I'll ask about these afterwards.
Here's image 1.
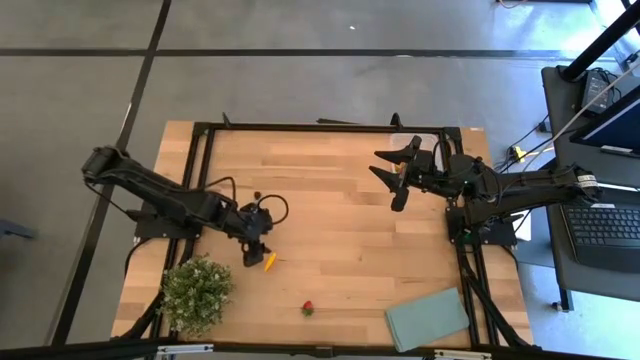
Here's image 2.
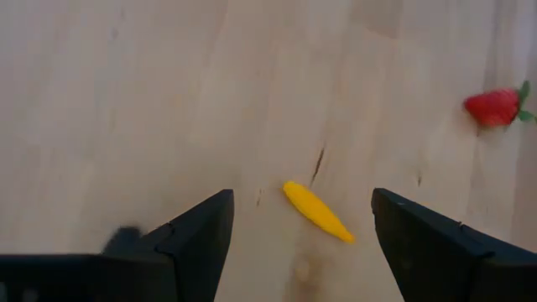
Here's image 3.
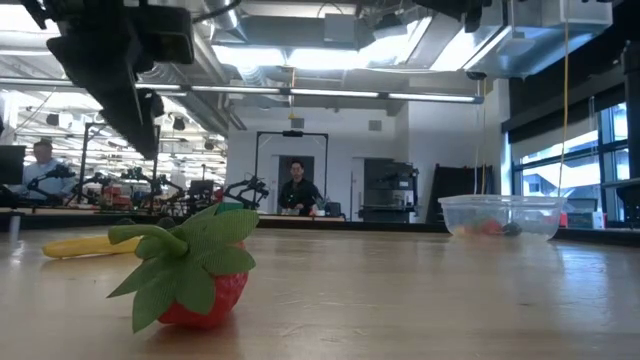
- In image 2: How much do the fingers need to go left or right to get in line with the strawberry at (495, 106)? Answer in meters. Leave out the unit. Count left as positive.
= -0.183
